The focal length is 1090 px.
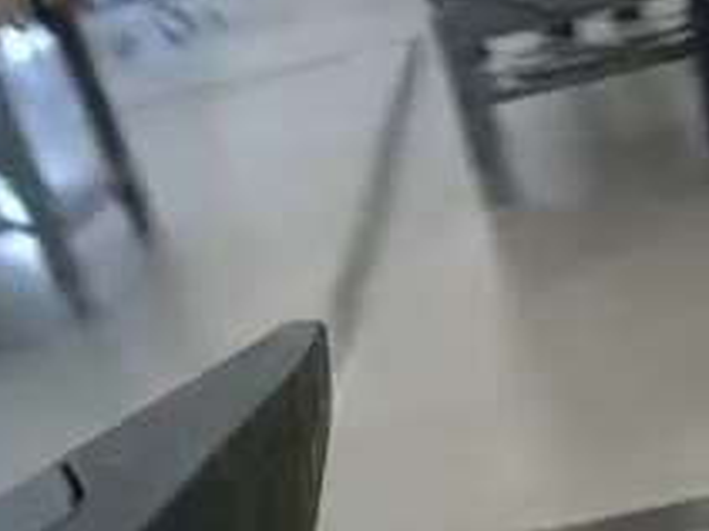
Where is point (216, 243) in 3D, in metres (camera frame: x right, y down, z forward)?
(-0.337, -0.059, 2.847)

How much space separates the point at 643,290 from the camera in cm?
200.0

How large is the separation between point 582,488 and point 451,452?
26.0 centimetres

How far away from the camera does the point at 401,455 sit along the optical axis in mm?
1849

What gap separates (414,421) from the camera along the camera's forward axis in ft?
6.256

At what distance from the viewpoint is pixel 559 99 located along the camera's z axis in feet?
9.567

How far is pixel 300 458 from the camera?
0.319 feet

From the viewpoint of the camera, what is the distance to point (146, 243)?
2994 millimetres

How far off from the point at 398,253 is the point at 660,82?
2.948 ft

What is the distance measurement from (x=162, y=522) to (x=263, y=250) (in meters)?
2.651

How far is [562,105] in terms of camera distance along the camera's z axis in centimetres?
286.3

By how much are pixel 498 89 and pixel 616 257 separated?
2.909ft

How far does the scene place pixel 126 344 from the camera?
8.238 feet

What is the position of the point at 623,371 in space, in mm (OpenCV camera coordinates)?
(457, 179, 1812)

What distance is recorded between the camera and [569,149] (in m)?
2.630

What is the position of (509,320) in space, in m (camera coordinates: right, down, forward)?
(0.301, 0.105, 2.072)
